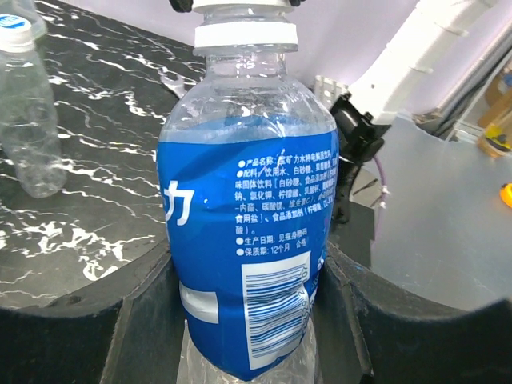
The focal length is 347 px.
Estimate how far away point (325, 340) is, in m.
0.110
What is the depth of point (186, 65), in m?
0.689
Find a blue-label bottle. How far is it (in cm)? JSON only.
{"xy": [249, 232], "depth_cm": 9.0}
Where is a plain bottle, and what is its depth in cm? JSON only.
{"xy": [21, 96], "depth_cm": 33.4}
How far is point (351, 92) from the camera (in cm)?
48.4
